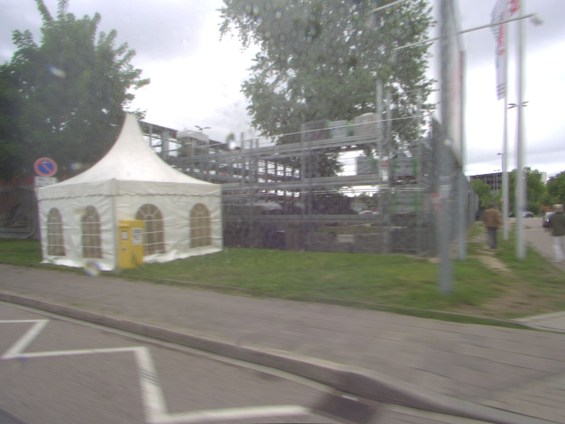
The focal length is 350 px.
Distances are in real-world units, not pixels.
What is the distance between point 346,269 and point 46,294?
6.38 metres

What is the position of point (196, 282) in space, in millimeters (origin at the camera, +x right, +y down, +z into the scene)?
(-1882, 1473, 7607)

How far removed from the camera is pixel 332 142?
11.9 metres

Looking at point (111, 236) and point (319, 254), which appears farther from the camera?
point (319, 254)

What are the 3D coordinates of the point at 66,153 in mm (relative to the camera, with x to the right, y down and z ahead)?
(-8552, -2217, 13981)

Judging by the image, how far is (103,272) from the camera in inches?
359

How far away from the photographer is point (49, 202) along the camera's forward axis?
11.0 meters

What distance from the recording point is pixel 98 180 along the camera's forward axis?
947 cm

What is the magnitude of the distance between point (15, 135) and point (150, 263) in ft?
29.7

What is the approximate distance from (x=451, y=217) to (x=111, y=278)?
25.5 ft

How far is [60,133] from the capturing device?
45.0ft

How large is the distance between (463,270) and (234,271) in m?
5.37

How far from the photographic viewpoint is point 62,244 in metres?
12.0

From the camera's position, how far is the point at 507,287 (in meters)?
6.48

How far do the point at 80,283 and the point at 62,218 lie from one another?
4806 mm

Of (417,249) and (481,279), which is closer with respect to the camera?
(481,279)

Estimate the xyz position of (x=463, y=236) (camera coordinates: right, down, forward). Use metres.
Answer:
(4.79, 0.62, 9.02)

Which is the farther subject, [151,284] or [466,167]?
[466,167]

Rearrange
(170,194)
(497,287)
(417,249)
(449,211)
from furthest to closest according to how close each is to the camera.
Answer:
1. (417,249)
2. (170,194)
3. (497,287)
4. (449,211)

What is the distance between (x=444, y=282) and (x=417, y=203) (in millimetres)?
7214

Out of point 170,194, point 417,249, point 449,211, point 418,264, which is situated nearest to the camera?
point 449,211

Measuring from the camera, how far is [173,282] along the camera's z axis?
25.3 ft

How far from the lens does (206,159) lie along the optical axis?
587 inches
